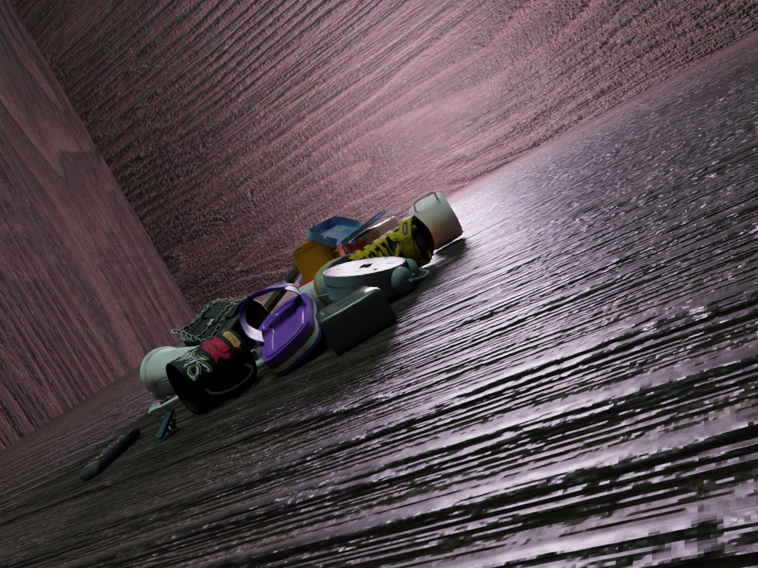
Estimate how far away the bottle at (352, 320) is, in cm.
93.0
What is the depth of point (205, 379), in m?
1.163
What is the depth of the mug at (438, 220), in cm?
132.6
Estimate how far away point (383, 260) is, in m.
1.140
